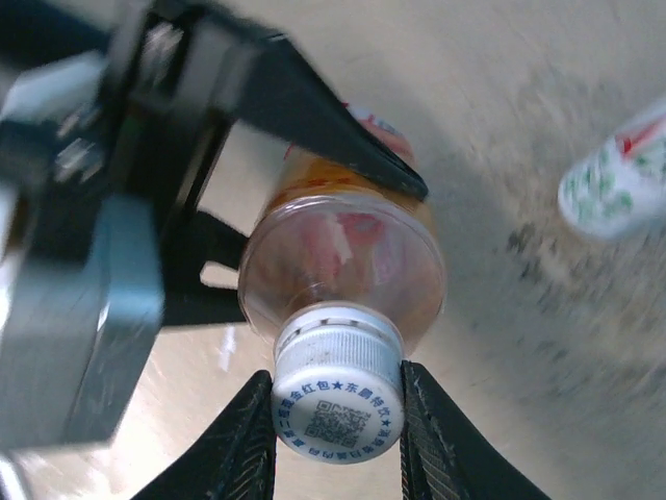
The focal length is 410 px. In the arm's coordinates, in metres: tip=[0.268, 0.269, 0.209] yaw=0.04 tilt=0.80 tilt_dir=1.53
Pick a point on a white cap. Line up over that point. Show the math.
White cap: pixel (335, 417)
Going straight down, the gripper lands at: (319, 382)
Offset right in the picture ~ -0.001 m
Offset up in the picture ~ -0.006 m
Picture right, in the arm's axes = (cos(yaw), sin(yaw)) = (cos(0.04), sin(0.04)) = (0.999, 0.040)
Picture up, in the arm's axes = (-sin(yaw), cos(yaw)) = (-0.040, 0.999)
Move = offset right * picture right + offset up * picture up = -0.001 * (0.999, 0.040) + (-0.006) * (-0.040, 0.999) = (-0.001, -0.006) m
Goal = tip + move = (0.268, 0.269) + (-0.001, -0.006) = (0.267, 0.263) m
Distance to move = sqrt((-0.001)**2 + (-0.006)**2) = 0.006 m
Already lined up (within 0.02 m)? 0.006 < 0.02, so yes
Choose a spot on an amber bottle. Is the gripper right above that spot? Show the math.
Amber bottle: pixel (343, 266)
Going straight down, the gripper lands at: (319, 382)
Offset right in the picture ~ 0.002 m
Offset up in the picture ~ 0.031 m
Picture right, in the arm's axes = (cos(yaw), sin(yaw)) = (cos(0.04), sin(0.04)) = (0.999, 0.040)
Picture up, in the arm's axes = (-sin(yaw), cos(yaw)) = (-0.040, 0.999)
Move = offset right * picture right + offset up * picture up = 0.002 * (0.999, 0.040) + 0.031 * (-0.040, 0.999) = (0.001, 0.031) m
Goal = tip + move = (0.268, 0.269) + (0.001, 0.031) = (0.269, 0.300) m
Distance to move = sqrt(0.001**2 + 0.031**2) = 0.031 m
Lined up (within 0.02 m)? 0.031 >= 0.02, so no
